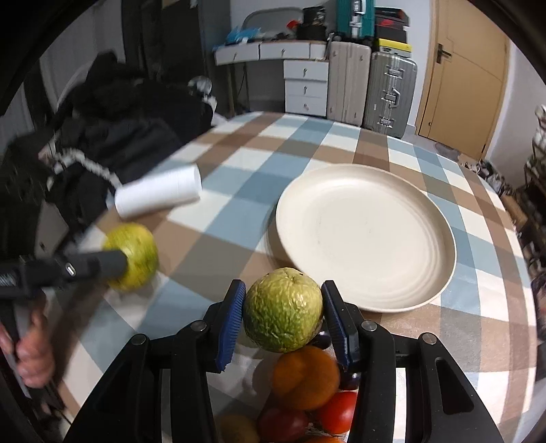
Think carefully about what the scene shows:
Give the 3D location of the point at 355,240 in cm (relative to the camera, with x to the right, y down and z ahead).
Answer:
(7.4, 0.4, 20.5)

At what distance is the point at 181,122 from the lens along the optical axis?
1.773 ft

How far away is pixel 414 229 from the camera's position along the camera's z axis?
8.28 inches

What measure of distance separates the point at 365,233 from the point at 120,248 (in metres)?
0.220

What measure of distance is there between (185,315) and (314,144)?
0.338 metres

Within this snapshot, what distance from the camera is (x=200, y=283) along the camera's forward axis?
0.180 m

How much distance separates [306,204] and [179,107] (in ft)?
2.019

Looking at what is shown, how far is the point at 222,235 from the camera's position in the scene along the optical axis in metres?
0.216

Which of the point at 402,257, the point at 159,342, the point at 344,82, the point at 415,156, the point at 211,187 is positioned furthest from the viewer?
the point at 344,82

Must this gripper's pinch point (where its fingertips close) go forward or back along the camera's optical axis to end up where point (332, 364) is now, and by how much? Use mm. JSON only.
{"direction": "back", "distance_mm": 30}

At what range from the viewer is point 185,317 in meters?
0.156

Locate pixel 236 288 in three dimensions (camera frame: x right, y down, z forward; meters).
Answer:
(-0.023, 0.026, 0.100)

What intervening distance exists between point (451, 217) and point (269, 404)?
1.031 ft

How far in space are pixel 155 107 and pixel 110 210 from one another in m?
0.439

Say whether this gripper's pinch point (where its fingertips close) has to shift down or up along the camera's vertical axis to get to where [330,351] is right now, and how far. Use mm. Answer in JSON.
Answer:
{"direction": "down", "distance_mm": 41}

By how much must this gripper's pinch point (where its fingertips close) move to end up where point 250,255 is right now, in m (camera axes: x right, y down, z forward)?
(-0.032, -0.018, 0.070)

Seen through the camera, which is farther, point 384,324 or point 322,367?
point 384,324

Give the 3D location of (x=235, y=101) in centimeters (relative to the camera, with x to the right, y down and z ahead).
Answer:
(-50.5, -145.1, 188.1)

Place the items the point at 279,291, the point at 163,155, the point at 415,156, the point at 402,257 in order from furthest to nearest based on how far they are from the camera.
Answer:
the point at 163,155
the point at 415,156
the point at 402,257
the point at 279,291

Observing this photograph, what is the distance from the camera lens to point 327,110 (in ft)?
4.768

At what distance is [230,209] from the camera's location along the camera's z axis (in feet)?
0.797

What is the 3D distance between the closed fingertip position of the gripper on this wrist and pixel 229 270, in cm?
7.7

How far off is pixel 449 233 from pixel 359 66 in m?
1.550

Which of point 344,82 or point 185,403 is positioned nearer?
point 185,403

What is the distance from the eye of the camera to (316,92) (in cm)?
135.8

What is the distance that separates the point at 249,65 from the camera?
162.3 cm
